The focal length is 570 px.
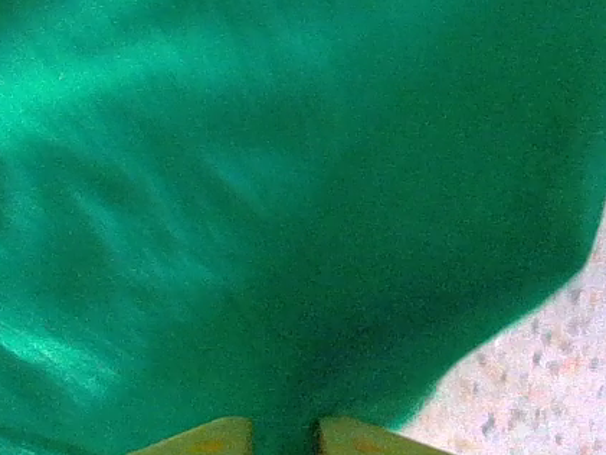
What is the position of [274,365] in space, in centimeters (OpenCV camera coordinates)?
(-0.6, 2.8, 11.5)

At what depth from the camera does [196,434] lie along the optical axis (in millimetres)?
82

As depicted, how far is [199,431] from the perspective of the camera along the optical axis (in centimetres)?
8.3

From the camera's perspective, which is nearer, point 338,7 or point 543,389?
point 338,7

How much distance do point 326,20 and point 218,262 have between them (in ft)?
0.16

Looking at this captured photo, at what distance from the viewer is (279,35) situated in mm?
100

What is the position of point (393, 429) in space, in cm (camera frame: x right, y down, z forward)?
(1.9, 4.3, 12.1)

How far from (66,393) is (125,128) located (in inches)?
2.24

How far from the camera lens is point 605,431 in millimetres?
123

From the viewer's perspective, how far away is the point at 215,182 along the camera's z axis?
0.11 metres

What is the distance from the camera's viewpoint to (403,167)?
107 mm

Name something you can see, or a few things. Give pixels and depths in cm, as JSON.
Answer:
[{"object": "shirt", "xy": [218, 144], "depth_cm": 10.5}]

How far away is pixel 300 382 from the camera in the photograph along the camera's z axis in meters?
0.12

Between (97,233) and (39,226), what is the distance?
0.01 meters

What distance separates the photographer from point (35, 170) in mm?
104

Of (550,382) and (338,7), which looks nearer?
(338,7)

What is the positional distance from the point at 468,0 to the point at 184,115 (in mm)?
54
